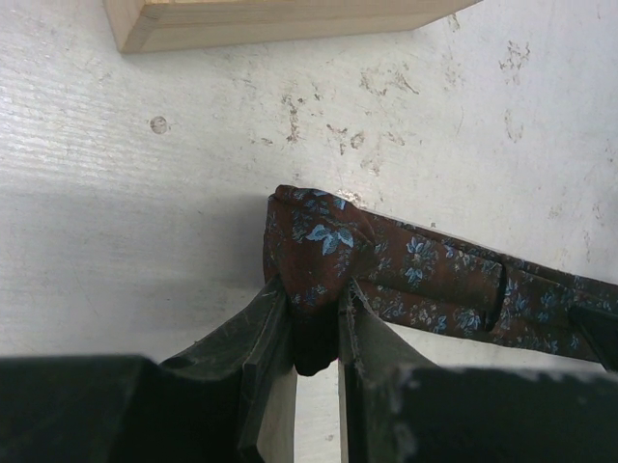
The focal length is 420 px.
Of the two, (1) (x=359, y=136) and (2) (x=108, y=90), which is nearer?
(2) (x=108, y=90)

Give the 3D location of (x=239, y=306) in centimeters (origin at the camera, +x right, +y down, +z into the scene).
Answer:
(-3.2, 3.5, 19.6)

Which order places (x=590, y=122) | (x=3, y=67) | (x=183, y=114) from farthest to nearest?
(x=590, y=122), (x=183, y=114), (x=3, y=67)

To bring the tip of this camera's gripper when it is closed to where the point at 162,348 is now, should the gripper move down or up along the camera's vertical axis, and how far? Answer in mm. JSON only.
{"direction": "down", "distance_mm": 31}

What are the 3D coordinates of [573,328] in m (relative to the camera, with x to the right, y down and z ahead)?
(0.233, 0.085, 0.352)

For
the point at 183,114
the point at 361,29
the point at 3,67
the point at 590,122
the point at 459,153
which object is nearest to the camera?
the point at 3,67

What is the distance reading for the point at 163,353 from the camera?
18.1 centimetres

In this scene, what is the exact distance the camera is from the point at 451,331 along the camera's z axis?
27.0 cm

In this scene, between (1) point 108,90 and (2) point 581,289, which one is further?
(2) point 581,289

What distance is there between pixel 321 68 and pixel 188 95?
0.07 meters

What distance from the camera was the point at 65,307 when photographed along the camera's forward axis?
0.527 feet

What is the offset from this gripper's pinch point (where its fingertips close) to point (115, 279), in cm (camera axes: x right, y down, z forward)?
(-7.9, 0.0, 1.9)

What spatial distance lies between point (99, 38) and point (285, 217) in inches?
3.92

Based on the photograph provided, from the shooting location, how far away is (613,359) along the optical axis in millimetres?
315

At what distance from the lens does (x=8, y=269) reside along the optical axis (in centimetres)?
15.1

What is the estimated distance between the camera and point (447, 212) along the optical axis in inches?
10.36

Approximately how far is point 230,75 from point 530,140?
0.763 ft

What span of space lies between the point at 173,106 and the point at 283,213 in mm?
75

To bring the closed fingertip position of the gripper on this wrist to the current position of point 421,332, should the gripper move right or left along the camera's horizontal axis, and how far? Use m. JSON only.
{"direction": "right", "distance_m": 0.069}

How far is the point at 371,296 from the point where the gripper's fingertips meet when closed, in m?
0.09

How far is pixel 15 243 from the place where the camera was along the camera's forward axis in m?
0.15

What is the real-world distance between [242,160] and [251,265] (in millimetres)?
49

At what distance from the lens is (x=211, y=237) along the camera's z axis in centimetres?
18.7

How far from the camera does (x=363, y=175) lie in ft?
0.74

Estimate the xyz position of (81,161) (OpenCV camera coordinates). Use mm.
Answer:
(-84, -26, 159)

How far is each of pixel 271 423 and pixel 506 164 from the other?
0.27 metres

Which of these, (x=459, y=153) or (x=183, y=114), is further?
(x=459, y=153)
